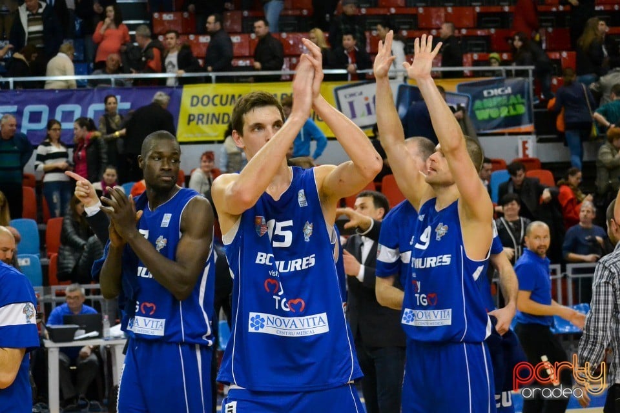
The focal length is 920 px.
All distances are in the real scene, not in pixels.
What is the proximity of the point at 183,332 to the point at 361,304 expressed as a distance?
2559mm

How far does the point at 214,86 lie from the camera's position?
1537cm

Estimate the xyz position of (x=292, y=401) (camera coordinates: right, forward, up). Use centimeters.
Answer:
(-7, 385, -82)

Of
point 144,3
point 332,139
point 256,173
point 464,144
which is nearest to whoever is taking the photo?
point 256,173

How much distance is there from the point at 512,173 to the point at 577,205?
150cm

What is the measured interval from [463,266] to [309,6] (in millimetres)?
16925

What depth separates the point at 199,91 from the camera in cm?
1533

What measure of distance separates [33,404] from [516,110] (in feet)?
34.3

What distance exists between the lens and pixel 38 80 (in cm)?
1616

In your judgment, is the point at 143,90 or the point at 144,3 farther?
the point at 144,3

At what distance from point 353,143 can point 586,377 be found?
10.3ft

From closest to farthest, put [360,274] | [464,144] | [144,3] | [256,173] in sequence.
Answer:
[256,173], [464,144], [360,274], [144,3]

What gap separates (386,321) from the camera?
7188 mm

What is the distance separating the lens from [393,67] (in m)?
16.5

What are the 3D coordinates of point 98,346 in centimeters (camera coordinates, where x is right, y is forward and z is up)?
(-250, 1085, -166)

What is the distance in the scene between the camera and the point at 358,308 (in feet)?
24.4

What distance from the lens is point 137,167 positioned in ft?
47.7

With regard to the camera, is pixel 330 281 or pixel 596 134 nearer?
pixel 330 281

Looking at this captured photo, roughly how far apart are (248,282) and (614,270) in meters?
2.17

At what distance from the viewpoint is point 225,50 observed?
1606 centimetres

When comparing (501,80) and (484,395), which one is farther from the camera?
(501,80)

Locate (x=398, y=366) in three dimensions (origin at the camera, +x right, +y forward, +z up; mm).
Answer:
(691, 7188, -1258)

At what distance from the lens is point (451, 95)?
52.9 ft
